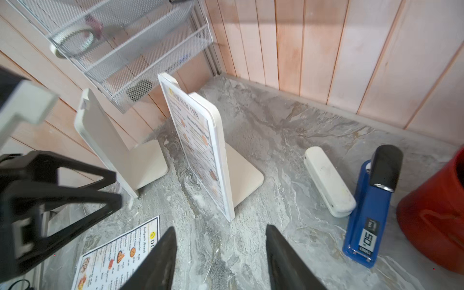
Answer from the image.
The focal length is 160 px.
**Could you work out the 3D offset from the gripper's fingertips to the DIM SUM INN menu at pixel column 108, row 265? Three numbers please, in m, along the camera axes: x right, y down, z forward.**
(-0.238, 0.188, 0.243)

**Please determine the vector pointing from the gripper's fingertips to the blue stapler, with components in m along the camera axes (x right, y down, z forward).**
(0.207, -0.004, 0.121)

